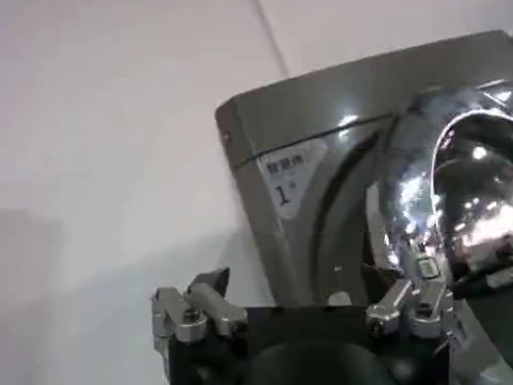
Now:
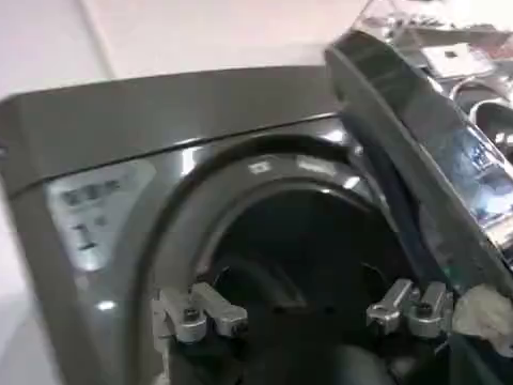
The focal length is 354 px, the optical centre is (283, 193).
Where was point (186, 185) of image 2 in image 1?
[350, 158]
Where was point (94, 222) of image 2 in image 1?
[288, 186]
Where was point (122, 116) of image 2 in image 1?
[302, 105]
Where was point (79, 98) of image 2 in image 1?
[273, 95]
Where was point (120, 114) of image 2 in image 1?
[301, 104]
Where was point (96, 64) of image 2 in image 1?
[265, 47]
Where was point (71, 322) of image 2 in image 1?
[276, 251]
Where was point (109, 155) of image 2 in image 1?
[295, 136]
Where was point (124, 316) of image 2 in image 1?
[309, 251]
